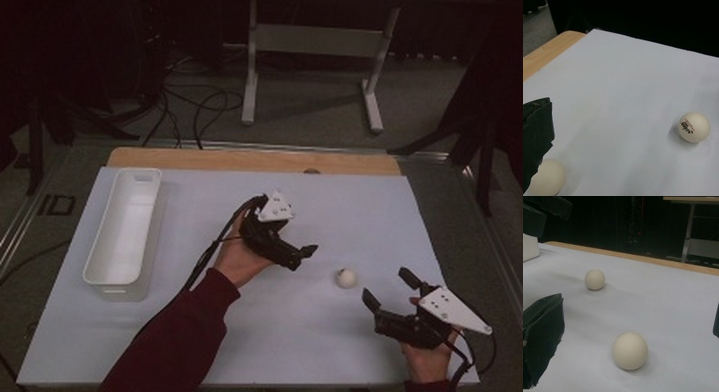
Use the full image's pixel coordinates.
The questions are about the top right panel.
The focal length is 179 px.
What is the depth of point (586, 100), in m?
0.30
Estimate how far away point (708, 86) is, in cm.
31.7
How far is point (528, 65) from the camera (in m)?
0.40
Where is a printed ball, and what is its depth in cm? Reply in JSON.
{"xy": [694, 127], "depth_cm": 21.6}
